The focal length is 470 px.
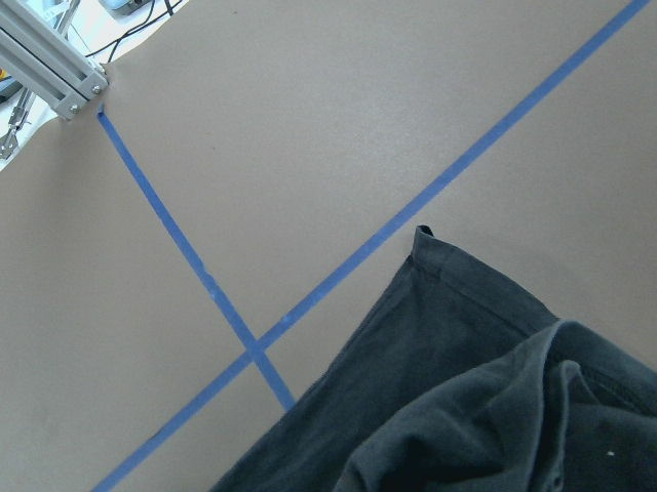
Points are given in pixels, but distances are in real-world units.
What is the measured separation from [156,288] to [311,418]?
181 mm

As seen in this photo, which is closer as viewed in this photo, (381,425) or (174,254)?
(381,425)

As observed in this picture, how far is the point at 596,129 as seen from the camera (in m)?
0.317

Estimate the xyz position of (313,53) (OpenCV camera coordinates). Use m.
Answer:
(-0.015, -0.179, 0.445)

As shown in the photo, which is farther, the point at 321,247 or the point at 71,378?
the point at 71,378

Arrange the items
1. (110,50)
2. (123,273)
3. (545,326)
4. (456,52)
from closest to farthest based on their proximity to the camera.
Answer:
1. (545,326)
2. (456,52)
3. (123,273)
4. (110,50)

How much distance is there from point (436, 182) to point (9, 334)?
1.348 ft

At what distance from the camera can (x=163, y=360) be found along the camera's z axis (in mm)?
369

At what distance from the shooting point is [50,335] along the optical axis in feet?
1.388

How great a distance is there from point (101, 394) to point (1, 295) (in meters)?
0.183

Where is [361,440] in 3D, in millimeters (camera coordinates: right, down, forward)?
(19, 118, 285)

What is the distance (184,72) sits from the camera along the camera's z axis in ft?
1.656

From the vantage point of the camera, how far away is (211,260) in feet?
1.283

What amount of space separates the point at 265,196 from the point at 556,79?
0.783 ft

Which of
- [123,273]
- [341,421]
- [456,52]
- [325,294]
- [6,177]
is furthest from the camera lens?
[6,177]

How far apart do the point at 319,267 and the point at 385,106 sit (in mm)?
146

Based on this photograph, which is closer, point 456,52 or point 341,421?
point 341,421

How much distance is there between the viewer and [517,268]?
30.0 cm

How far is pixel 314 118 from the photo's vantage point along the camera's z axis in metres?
0.413

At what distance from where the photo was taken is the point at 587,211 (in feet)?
0.979

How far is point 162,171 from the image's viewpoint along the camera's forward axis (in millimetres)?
455

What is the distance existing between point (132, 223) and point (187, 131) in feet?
0.342

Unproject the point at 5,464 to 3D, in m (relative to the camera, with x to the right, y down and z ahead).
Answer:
(-0.264, 0.180, 0.384)
